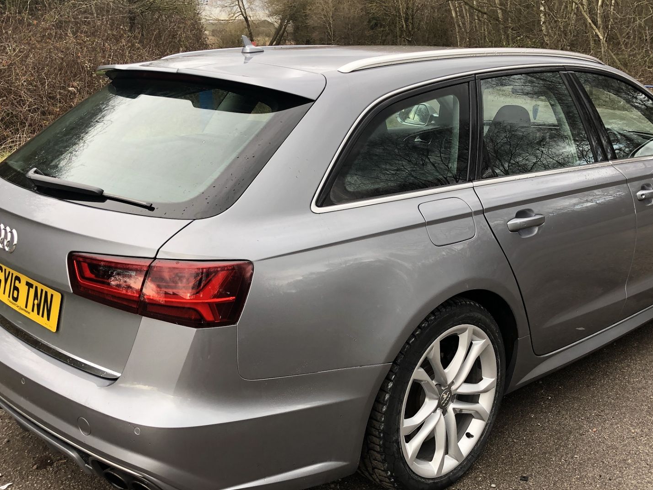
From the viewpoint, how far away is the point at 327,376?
2.09 meters

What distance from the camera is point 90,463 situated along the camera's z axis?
2069 mm

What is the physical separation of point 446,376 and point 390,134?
90cm

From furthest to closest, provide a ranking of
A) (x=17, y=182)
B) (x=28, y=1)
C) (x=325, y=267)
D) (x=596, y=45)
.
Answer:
(x=596, y=45) → (x=28, y=1) → (x=17, y=182) → (x=325, y=267)

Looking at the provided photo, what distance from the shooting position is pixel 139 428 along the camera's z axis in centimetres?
191

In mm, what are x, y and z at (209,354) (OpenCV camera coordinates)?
(-321, 301, 1904)

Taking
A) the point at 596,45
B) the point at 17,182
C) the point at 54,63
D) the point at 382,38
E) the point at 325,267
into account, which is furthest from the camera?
the point at 382,38

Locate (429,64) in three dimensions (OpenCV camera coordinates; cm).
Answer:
(40, -69, 267)

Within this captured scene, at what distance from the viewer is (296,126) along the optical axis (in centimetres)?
221

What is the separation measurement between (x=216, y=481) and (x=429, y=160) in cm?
135

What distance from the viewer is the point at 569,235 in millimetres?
2901

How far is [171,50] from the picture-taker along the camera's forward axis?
16.2 m

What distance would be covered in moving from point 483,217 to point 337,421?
0.95 metres

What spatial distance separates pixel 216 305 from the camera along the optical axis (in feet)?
6.26

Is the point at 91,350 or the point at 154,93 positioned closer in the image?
the point at 91,350

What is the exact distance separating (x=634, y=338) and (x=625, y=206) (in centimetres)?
115

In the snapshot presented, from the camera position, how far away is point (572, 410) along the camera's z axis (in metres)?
3.20

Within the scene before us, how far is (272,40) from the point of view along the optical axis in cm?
5271

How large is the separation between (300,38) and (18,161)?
176 feet

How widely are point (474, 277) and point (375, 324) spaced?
1.62 feet

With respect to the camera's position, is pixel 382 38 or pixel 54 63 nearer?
pixel 54 63

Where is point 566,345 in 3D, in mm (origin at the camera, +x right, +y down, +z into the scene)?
(1100, 460, 3095)

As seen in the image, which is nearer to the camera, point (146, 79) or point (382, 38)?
point (146, 79)
